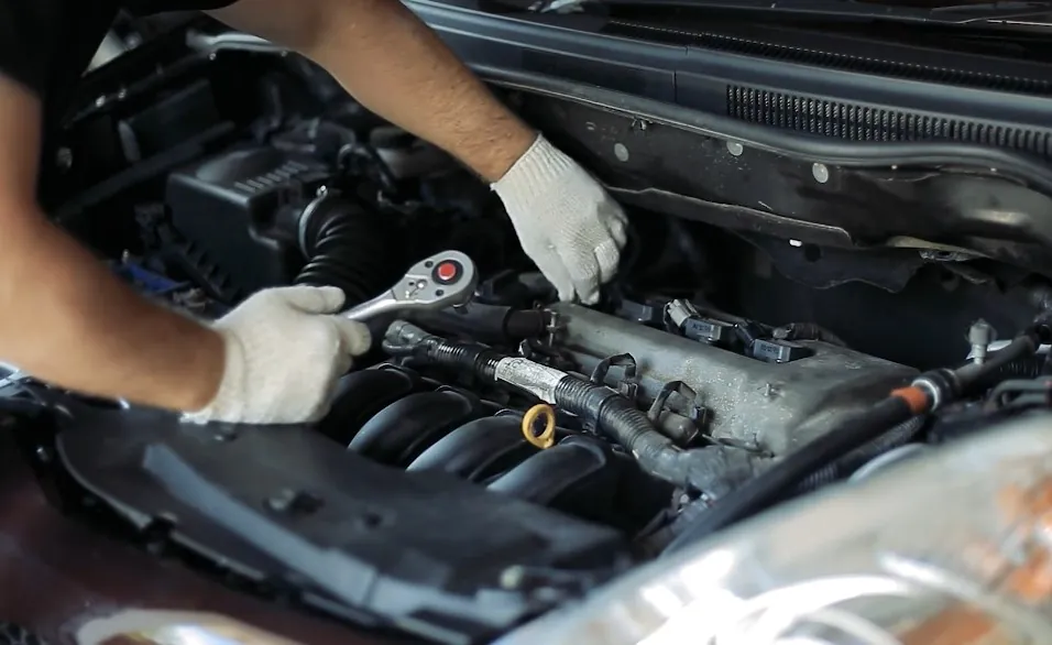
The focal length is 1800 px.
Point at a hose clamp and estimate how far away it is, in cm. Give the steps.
Position in the image: (310, 215)
Edges: (299, 249), (326, 187)
Apparent span = √((326 - 299)² + (249 - 187)²) = 68 px
Physical span ≈ 7.2 cm
Depth = focal length × physical span / apparent span = 1800 × 7.2 / 68 = 190.6 cm
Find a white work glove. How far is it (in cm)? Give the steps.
Position in the image: (284, 357)
Edges: (189, 421), (343, 299)
Apparent span = √((343 - 189)² + (421 - 299)²) = 196 px
Physical span ≈ 16.9 cm
Depth = focal length × physical span / apparent span = 1800 × 16.9 / 196 = 155.2 cm
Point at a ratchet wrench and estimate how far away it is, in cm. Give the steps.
Position in the image: (425, 287)
Edges: (344, 317), (475, 269)
Apparent span = √((475 - 344)² + (317 - 269)²) = 140 px
Physical span ≈ 13.3 cm
Depth = focal length × physical span / apparent span = 1800 × 13.3 / 140 = 171.0 cm
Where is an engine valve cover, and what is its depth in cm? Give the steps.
Position in the image: (740, 380)
Edges: (561, 340), (878, 400)
Apparent span = √((878 - 561)² + (400 - 340)²) = 323 px
Physical span ≈ 29.0 cm
Depth = focal length × physical span / apparent span = 1800 × 29.0 / 323 = 161.6 cm
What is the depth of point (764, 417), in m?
1.58
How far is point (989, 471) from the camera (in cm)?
124.7
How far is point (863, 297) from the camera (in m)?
1.78
